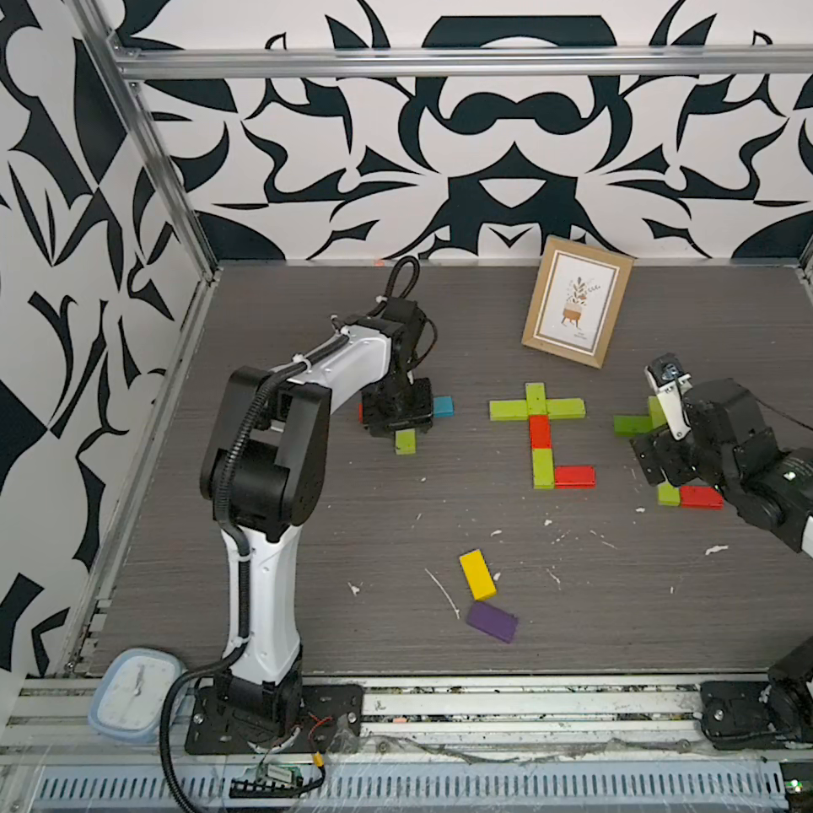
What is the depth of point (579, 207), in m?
1.182
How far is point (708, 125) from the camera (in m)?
1.047
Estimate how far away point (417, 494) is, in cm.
94.2
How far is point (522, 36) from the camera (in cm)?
93.3
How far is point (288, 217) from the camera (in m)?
1.185
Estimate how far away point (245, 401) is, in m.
0.563
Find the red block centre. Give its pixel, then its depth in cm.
(540, 428), 101.2 cm
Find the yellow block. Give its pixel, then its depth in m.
(476, 571), 0.859 m
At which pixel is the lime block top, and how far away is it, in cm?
(507, 410), 101.1 cm
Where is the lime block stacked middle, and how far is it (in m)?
(535, 395), 1.027 m
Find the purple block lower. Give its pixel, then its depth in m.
(488, 617), 0.836 m
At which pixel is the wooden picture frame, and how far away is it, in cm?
(579, 297), 105.5 cm
